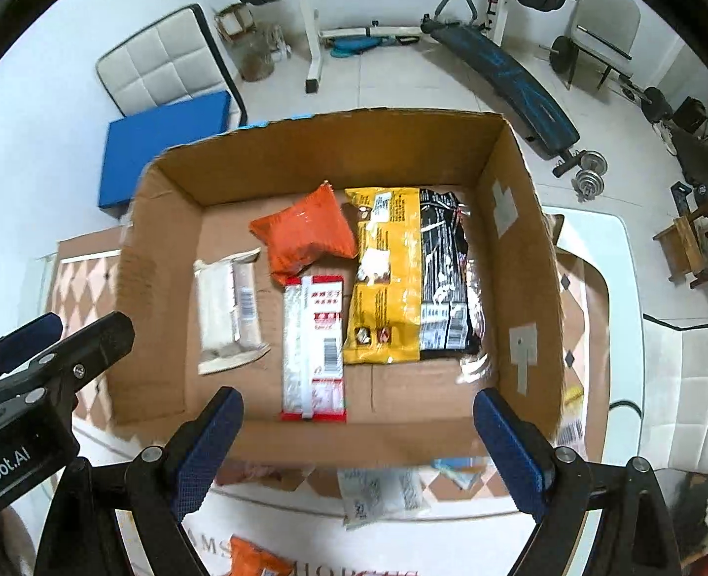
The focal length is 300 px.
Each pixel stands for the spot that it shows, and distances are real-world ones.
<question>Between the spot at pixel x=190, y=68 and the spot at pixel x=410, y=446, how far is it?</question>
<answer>Looks like 1.008 metres.</answer>
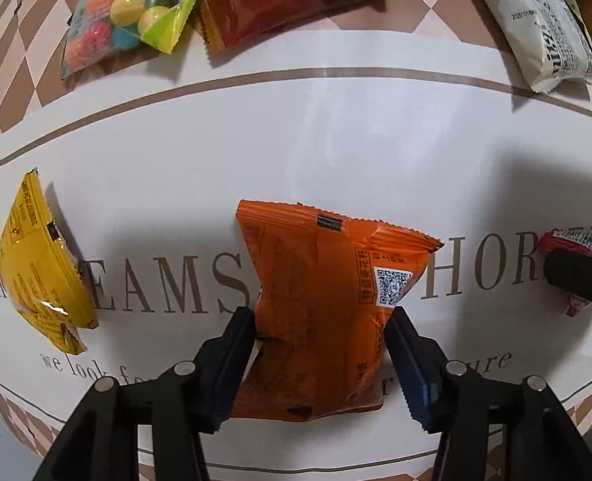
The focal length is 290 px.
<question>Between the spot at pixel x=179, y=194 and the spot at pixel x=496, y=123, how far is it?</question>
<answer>Looks like 0.145 metres.</answer>
